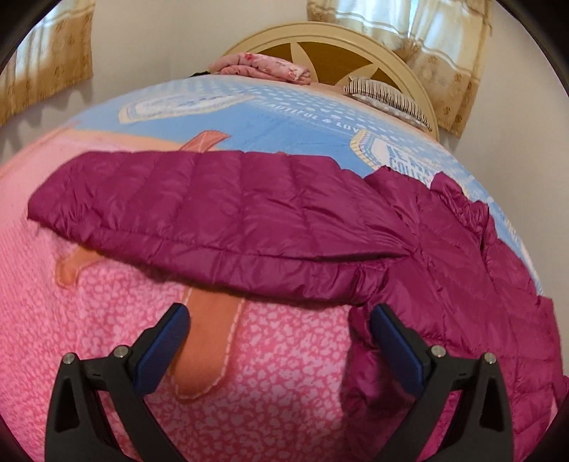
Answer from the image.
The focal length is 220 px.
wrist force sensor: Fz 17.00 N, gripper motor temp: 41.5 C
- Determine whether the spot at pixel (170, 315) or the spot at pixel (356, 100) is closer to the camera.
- The spot at pixel (170, 315)
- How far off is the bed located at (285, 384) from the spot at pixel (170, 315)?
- 65 mm
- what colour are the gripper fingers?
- Black and dark grey
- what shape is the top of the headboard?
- It's a rounded arch, like a half circle.
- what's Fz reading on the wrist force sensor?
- Fz is reading 17.00 N.
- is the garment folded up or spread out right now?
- It's spread out, with one sleeve stretched out to the left.
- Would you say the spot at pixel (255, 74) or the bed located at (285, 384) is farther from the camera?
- The spot at pixel (255, 74)
